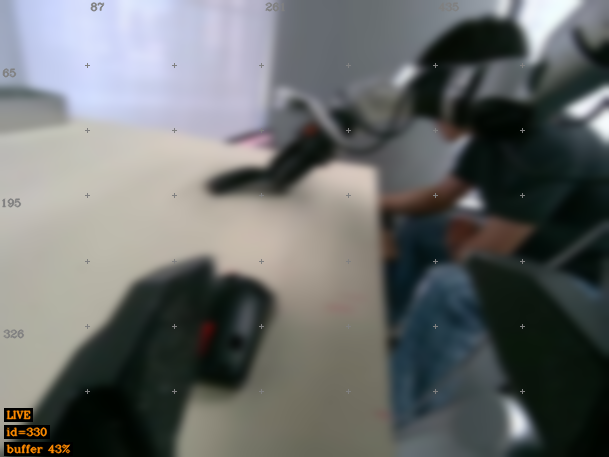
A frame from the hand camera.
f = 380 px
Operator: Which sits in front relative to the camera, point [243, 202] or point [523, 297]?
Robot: point [523, 297]
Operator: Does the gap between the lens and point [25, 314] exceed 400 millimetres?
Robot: no
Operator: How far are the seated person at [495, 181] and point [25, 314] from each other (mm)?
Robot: 939 millimetres
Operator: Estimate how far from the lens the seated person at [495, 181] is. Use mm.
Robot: 900 millimetres
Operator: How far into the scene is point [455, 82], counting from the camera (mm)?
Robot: 409 millimetres
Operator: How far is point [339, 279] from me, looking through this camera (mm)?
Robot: 336 millimetres
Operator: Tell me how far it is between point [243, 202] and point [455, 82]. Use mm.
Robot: 286 millimetres
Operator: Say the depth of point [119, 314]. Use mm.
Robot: 66 millimetres
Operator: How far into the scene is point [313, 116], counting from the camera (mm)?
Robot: 466 millimetres
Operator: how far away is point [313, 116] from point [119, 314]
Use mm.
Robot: 433 millimetres
